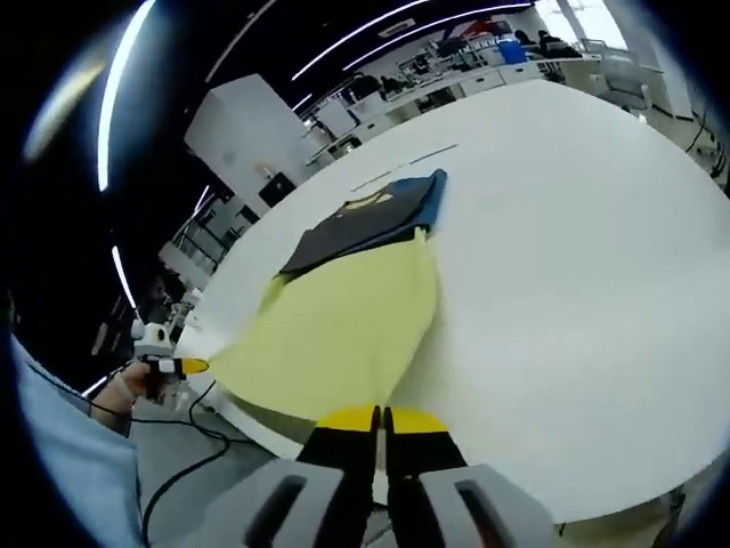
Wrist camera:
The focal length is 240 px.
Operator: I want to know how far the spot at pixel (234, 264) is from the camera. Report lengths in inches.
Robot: The spot at pixel (234, 264) sits about 41.5in away.
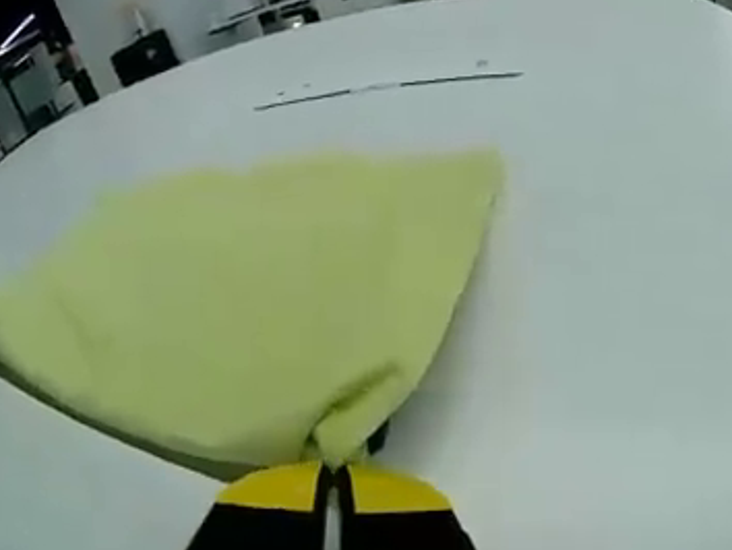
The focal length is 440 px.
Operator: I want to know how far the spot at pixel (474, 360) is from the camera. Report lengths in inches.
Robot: The spot at pixel (474, 360) sits about 6.1in away.
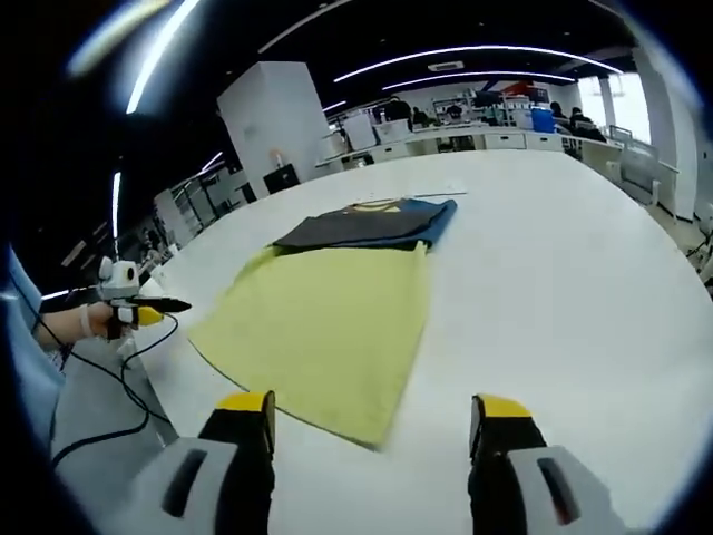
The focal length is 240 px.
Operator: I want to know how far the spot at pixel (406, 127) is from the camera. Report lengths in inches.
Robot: The spot at pixel (406, 127) sits about 78.8in away.
